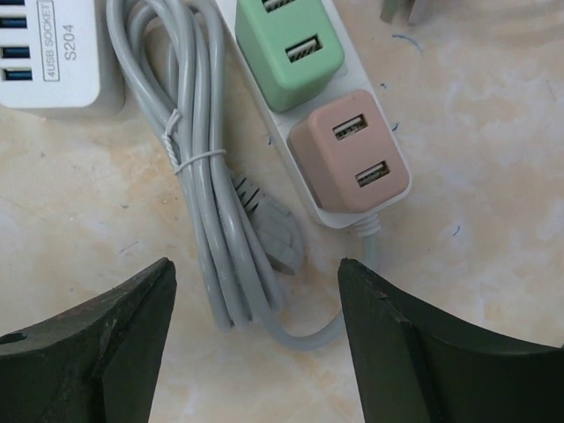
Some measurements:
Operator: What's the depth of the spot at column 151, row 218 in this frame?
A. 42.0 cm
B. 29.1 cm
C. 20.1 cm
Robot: C
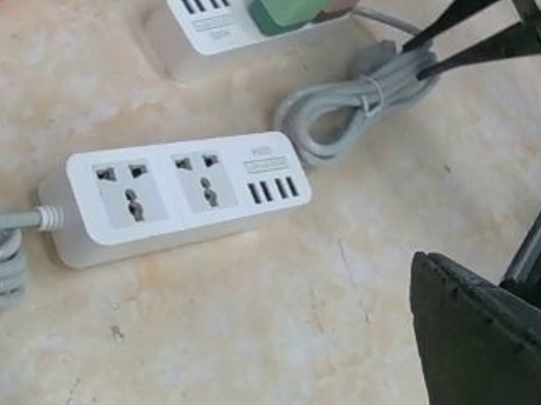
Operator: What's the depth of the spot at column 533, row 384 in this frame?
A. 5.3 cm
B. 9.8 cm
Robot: B
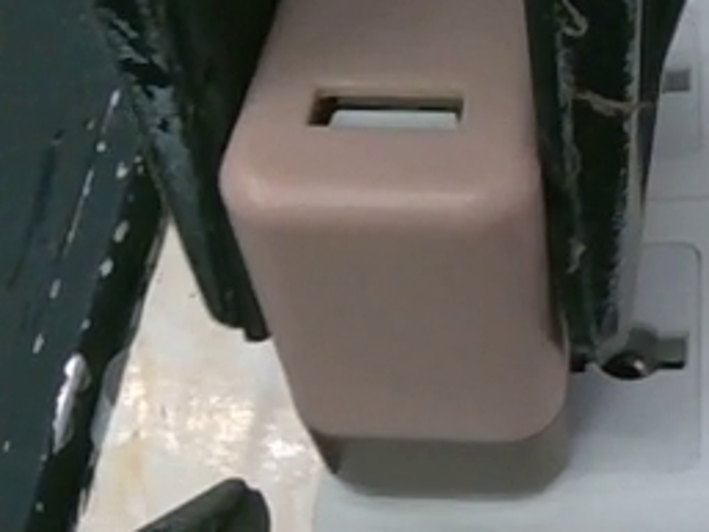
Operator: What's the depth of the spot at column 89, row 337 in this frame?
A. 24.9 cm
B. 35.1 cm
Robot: A
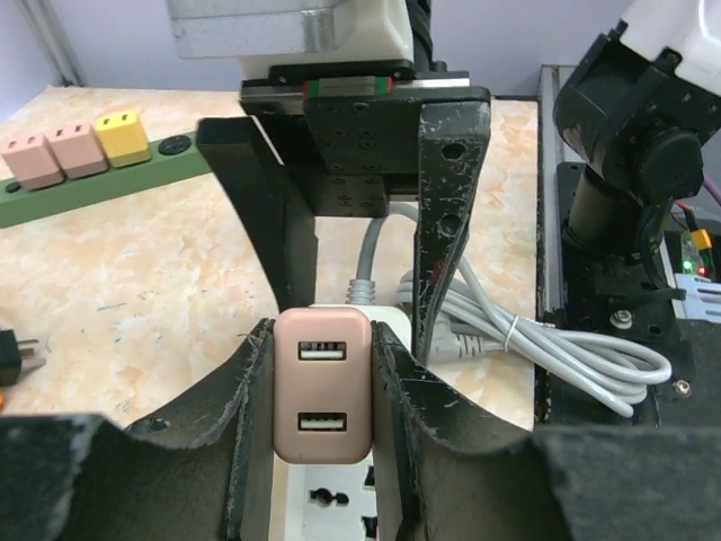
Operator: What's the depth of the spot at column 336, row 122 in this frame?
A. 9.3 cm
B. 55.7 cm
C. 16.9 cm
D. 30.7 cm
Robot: C
